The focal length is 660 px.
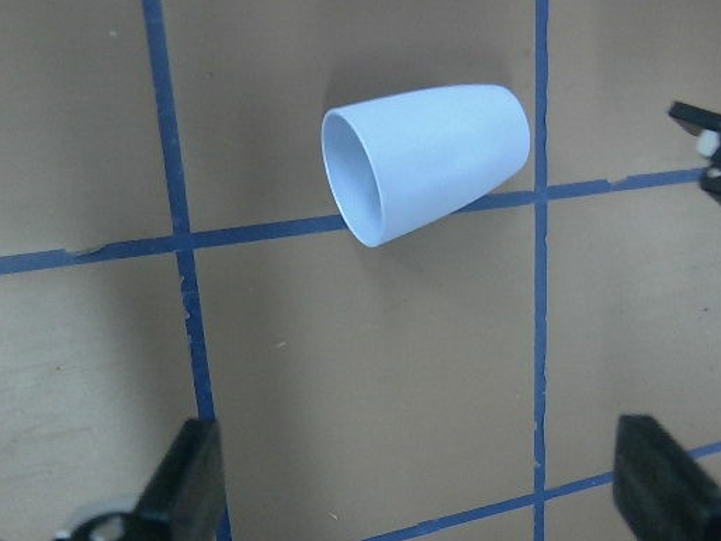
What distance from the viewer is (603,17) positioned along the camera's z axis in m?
0.434

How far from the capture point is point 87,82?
1.161ft

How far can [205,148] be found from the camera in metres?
0.380

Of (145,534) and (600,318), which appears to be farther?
(600,318)

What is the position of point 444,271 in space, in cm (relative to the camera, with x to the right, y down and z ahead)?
(5.7, 0.1, 44.4)

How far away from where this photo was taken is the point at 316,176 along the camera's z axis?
40.3 cm

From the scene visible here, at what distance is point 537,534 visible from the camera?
0.524 m

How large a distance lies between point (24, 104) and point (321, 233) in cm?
17.7

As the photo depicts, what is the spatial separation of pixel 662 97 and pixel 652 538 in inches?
16.23

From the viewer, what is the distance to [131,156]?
14.52 inches

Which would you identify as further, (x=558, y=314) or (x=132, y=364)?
(x=558, y=314)

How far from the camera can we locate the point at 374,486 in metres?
0.467

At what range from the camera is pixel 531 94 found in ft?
1.419

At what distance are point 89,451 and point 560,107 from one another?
37.3cm

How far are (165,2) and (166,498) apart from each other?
314 mm

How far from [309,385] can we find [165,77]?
20.9 cm

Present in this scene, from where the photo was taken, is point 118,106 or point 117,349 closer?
point 118,106

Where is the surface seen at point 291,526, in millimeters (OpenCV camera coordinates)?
(-47, 176, 454)

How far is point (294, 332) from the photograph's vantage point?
0.422 meters

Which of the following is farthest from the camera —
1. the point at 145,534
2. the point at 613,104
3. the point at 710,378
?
the point at 710,378

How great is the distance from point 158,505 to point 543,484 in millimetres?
458

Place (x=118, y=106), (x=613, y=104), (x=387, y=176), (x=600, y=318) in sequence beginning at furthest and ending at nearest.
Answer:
1. (x=600, y=318)
2. (x=613, y=104)
3. (x=118, y=106)
4. (x=387, y=176)

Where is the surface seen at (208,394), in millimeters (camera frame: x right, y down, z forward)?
(-95, 78, 414)
